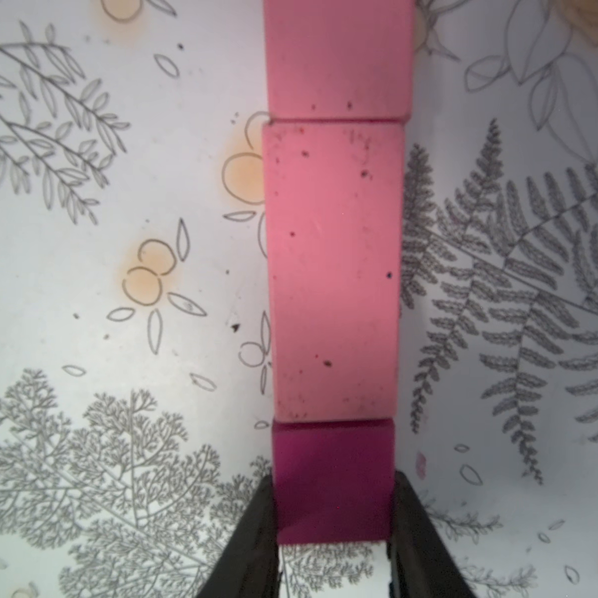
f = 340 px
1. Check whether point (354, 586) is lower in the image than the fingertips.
yes
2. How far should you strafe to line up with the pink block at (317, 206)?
left 0.3 centimeters
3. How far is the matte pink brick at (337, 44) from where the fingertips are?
10.1 centimeters
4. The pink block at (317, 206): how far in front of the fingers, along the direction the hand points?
0.7 centimeters
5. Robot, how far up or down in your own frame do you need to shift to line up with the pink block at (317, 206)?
up 7.3 centimeters
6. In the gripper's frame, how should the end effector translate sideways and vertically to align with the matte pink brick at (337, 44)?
right 0.1 centimeters and up 10.0 centimeters
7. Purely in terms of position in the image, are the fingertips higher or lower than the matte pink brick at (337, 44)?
lower
